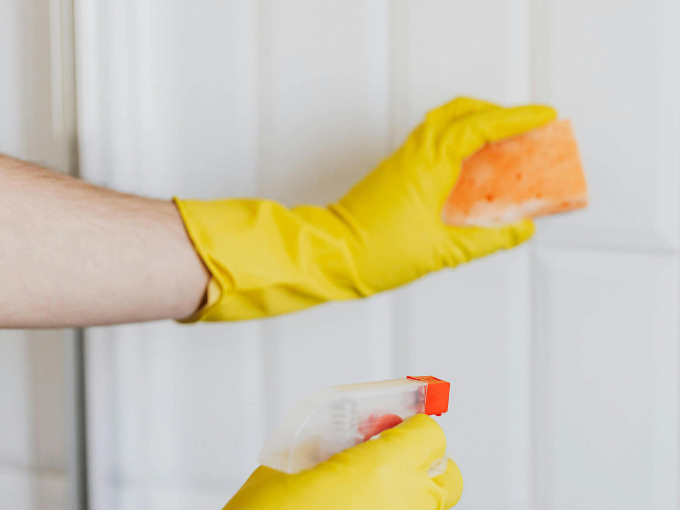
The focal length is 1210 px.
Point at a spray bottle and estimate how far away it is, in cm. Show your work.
Location: (351, 419)
Edges: (258, 456), (448, 386)
Size in pixels = √((448 − 258)² + (456 − 386)²) = 202 px
Actual size ≈ 10.6 cm
Depth = focal length × actual size ÷ size in pixels = 1210 × 10.6 ÷ 202 = 63.5 cm
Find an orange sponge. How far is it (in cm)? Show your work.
Location: (520, 179)
Edges: (443, 209), (578, 155)
Size in pixels = √((578 − 443)² + (209 − 155)²) = 145 px
Actual size ≈ 8.8 cm
Depth = focal length × actual size ÷ size in pixels = 1210 × 8.8 ÷ 145 = 73.4 cm
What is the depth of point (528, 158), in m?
0.731
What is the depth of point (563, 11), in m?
0.762
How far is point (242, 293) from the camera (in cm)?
73.8
